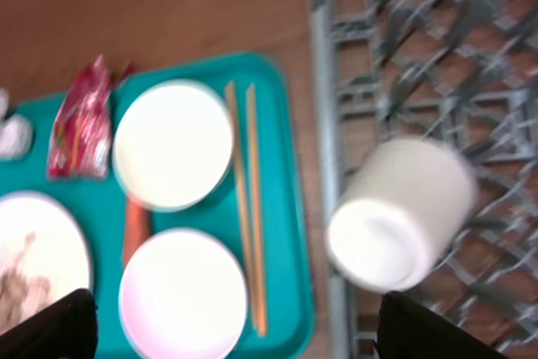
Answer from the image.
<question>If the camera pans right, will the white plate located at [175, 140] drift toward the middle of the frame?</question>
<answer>no</answer>
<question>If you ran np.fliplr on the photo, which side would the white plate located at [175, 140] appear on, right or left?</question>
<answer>right</answer>
